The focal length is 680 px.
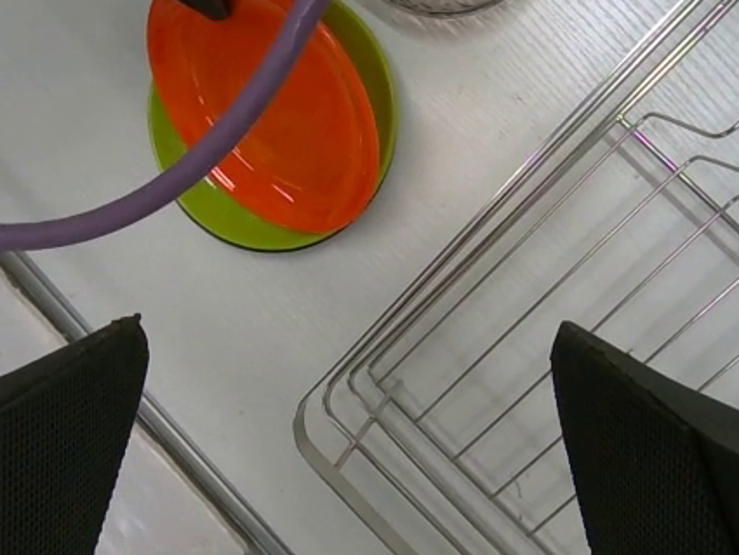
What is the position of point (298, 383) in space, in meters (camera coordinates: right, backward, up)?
(-0.044, -0.429, -0.066)

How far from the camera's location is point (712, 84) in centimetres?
34.9

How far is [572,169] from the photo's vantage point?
372 millimetres

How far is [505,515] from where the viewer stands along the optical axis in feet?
1.340

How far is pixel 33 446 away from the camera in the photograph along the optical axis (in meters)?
0.101

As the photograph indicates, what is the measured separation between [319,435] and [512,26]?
26.8cm

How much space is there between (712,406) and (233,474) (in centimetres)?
39.4

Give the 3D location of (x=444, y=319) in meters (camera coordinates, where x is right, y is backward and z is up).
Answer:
(0.044, -0.399, -0.024)

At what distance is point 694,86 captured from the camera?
0.351 meters

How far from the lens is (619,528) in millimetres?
109

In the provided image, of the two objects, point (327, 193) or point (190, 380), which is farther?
point (190, 380)

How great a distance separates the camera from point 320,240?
16.03 inches

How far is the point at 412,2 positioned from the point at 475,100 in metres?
0.064

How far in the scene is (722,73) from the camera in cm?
34.7

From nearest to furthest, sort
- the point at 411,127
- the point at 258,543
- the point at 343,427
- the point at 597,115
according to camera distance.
1. the point at 597,115
2. the point at 411,127
3. the point at 343,427
4. the point at 258,543

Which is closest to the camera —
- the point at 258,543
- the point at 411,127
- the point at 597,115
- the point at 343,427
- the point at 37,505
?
the point at 37,505

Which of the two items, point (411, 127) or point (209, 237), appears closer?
point (411, 127)

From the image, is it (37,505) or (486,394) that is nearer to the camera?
(37,505)

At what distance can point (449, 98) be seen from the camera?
0.382m

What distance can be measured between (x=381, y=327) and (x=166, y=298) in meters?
0.144

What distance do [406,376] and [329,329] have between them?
0.054m

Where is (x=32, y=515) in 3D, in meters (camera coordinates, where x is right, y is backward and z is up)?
(-0.050, -0.102, -0.035)

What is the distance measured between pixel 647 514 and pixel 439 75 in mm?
320
